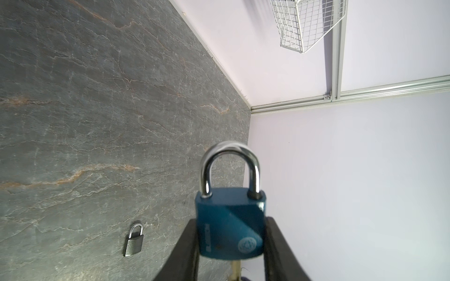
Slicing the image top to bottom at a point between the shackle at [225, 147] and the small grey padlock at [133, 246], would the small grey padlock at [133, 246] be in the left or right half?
Left
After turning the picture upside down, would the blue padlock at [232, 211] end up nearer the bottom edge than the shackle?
No
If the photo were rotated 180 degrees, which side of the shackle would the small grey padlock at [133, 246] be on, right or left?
Right
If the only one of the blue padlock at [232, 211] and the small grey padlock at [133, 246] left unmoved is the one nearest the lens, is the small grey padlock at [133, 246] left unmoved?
No
